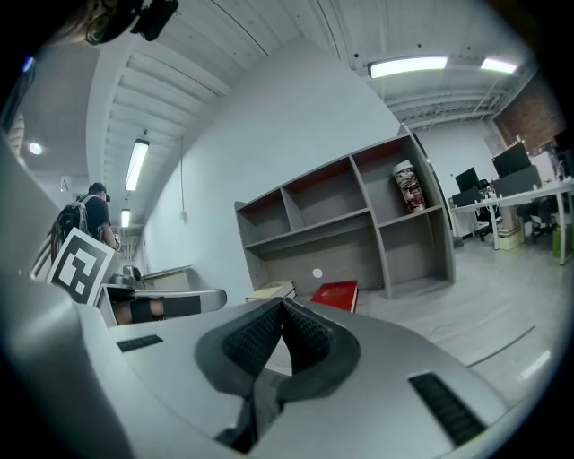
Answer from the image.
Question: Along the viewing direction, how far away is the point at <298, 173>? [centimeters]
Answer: 67.4 centimeters

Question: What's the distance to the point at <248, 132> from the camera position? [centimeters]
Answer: 83.7 centimeters

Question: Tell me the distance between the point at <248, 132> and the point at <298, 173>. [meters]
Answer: 0.556 meters

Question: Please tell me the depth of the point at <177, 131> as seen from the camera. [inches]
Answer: 52.0 inches

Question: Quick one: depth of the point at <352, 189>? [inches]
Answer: 21.4 inches

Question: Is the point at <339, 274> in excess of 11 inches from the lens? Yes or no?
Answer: yes

